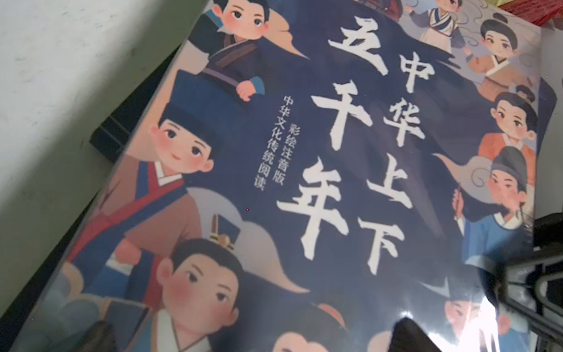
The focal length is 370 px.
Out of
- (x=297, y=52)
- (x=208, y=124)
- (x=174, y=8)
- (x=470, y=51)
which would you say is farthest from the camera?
(x=470, y=51)

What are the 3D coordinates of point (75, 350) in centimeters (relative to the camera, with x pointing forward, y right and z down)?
(8.3, -4.5, 3.4)

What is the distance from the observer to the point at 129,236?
0.114 meters

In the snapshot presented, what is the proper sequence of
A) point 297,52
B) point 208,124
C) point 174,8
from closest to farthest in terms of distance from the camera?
point 208,124
point 297,52
point 174,8

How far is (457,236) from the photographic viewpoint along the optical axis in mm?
168

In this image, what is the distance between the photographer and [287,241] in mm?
135

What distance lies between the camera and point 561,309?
0.167 meters

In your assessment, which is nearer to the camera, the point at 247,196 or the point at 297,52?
the point at 247,196

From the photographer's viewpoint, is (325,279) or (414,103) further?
(414,103)

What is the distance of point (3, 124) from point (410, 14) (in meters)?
0.192

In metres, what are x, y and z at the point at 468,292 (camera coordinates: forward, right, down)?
(0.165, 0.074, 0.042)

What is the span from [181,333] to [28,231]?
0.223 feet

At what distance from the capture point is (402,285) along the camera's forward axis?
15.1 centimetres

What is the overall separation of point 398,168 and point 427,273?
3.9cm

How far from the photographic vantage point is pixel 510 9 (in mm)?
342

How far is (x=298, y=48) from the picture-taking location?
158 millimetres

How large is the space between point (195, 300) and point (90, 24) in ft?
0.394

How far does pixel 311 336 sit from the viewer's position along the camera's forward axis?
0.131m

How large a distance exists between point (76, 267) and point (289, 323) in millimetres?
67

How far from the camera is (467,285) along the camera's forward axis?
0.165 meters

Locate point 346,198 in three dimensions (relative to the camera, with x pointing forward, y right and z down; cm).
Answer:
(14.9, 2.4, 0.7)

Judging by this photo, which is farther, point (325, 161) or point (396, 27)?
point (396, 27)

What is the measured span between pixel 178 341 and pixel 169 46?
0.123m
